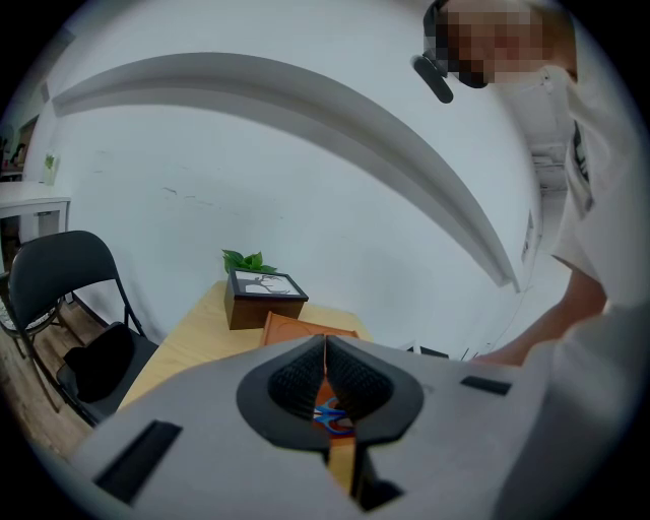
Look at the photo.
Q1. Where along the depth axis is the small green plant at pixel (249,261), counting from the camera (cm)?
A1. 50.9 cm.

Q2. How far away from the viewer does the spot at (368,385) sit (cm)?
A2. 6.2 cm.

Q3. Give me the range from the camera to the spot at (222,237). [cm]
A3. 51.0 cm.

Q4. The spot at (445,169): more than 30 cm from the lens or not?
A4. Yes.

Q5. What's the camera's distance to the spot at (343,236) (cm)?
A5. 61.3 cm.

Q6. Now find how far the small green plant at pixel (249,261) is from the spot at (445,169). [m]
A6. 0.870 m.

